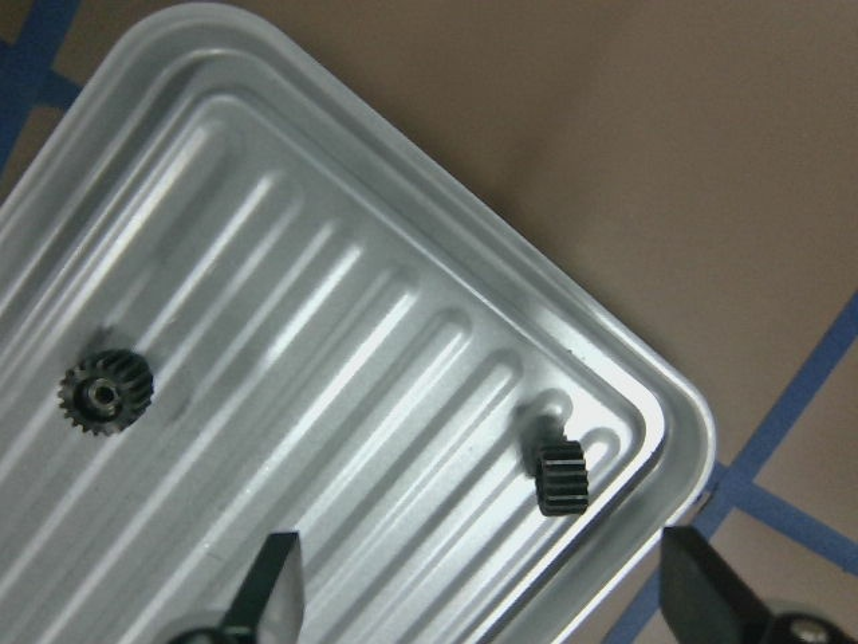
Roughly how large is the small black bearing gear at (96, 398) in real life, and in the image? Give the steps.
Physical size ~ 2.9 cm
Opposite edges: (69, 419), (146, 363)
Size in pixels = sqrt((146 - 69)**2 + (419 - 363)**2) = 95 px
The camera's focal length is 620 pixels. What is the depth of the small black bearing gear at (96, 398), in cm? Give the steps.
Depth = focal length * physical size / size in pixels = 620 * 2.9 / 95 = 18.9 cm
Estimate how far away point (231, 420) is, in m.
0.22
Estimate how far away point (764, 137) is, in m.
0.21
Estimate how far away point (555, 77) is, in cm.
20.5
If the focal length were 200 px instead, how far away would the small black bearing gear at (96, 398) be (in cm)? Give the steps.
Depth = focal length * physical size / size in pixels = 200 * 2.9 / 95 = 6.1 cm
